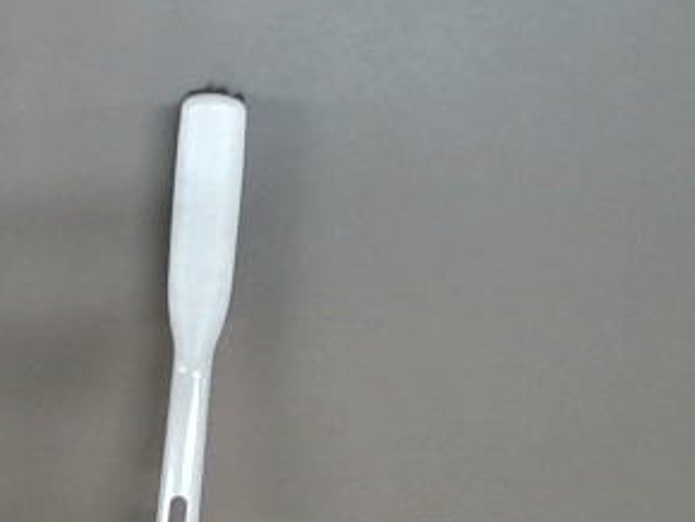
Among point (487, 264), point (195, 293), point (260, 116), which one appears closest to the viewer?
point (195, 293)

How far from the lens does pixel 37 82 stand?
0.554 meters

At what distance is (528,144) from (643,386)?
17.8cm

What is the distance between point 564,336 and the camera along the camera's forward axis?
2.067ft

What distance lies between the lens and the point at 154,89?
1.853ft

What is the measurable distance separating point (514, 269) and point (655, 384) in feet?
0.401

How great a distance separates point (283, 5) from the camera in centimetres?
56.7

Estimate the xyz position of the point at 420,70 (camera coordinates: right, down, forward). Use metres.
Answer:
(0.044, -0.119, 0.586)

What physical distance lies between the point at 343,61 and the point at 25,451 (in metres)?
0.328

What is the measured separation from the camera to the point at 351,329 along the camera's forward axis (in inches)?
24.02

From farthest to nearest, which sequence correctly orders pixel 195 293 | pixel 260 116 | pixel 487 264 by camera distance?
pixel 487 264
pixel 260 116
pixel 195 293

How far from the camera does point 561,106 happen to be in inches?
23.72

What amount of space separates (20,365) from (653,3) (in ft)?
1.510

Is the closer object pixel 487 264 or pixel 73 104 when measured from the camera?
pixel 73 104

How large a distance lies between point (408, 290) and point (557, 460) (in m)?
0.153

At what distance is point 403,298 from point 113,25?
25.3 cm

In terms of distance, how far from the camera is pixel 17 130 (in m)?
0.557

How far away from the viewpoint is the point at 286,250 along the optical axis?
59.5 centimetres

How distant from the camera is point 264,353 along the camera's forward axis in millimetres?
605

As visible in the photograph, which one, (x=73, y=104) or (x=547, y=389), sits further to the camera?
(x=547, y=389)

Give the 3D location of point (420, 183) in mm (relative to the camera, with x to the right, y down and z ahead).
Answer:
(44, -50, 599)

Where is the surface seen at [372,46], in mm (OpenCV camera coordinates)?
(15, -134, 579)

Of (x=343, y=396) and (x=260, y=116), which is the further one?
(x=343, y=396)
